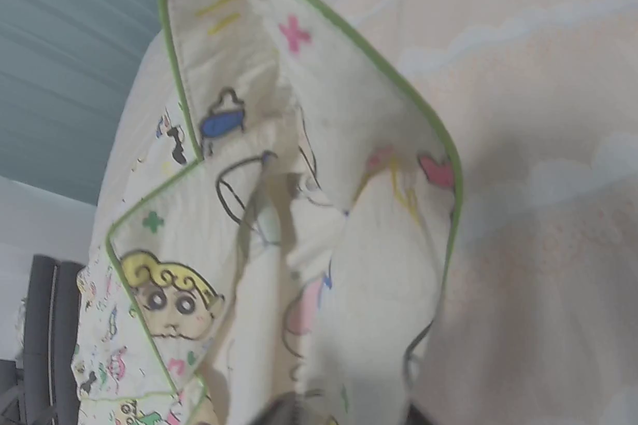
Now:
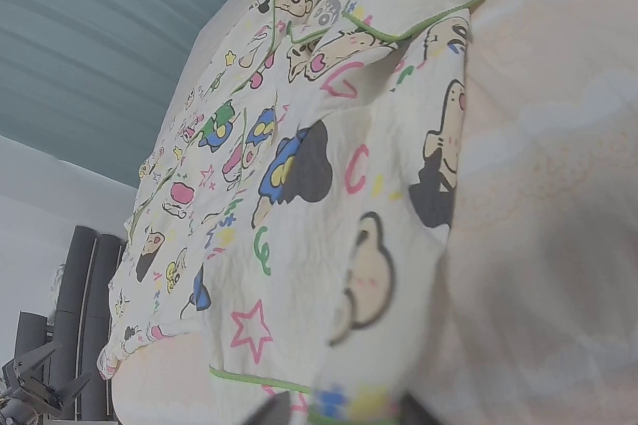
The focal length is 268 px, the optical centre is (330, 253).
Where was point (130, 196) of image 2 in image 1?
[89, 215]
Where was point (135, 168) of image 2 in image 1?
[92, 185]
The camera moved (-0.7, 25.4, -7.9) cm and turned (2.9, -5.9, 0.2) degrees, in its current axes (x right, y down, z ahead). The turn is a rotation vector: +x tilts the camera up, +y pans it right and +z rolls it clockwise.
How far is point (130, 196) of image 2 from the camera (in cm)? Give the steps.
Same point in image 1: (89, 215)
Lens distortion: too large to triangulate
Depth ≈ 178.1 cm
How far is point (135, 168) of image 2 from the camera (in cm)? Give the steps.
Same point in image 1: (92, 185)
Lens distortion: too large to triangulate
Depth ≈ 169.7 cm
